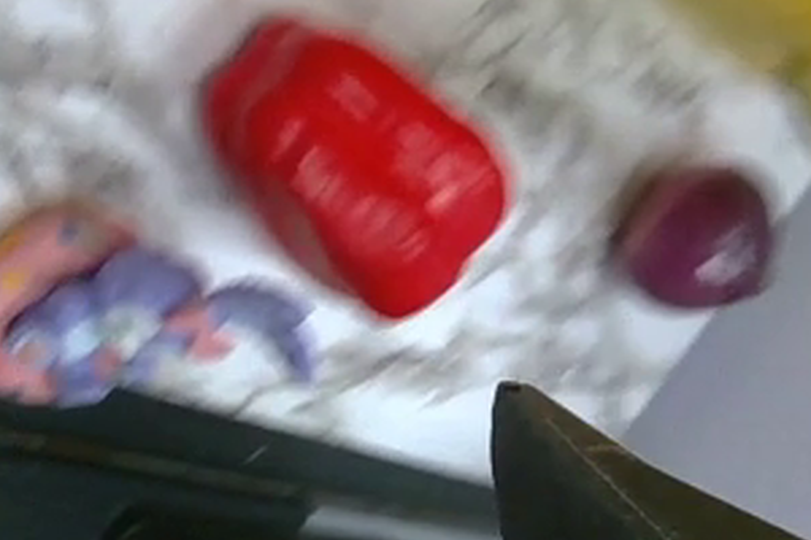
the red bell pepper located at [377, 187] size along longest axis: 0.089m
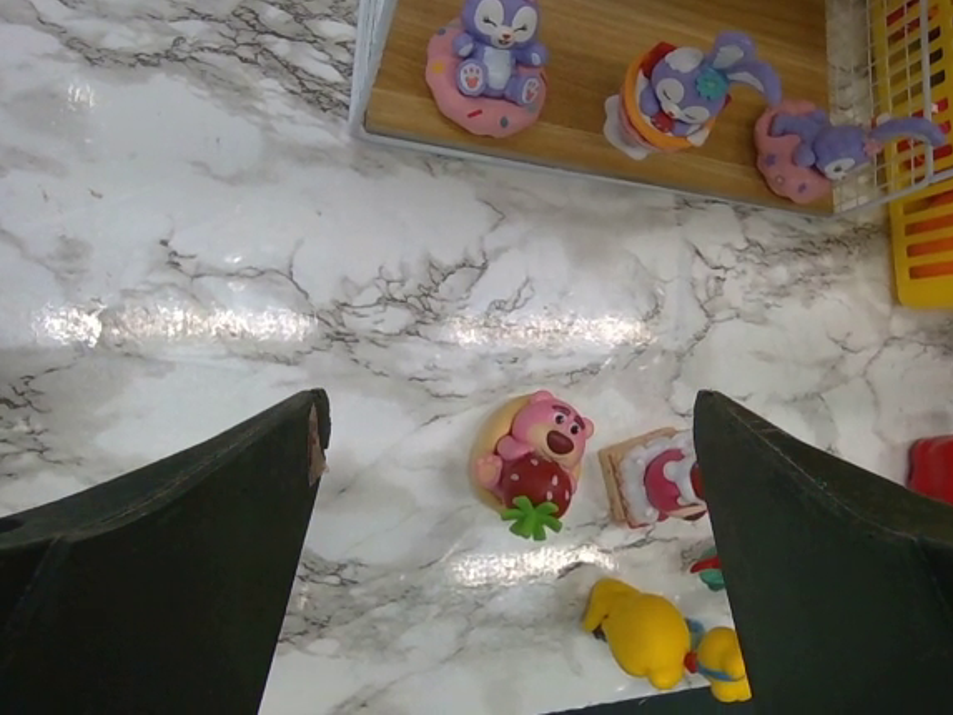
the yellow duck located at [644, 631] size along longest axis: 0.055m
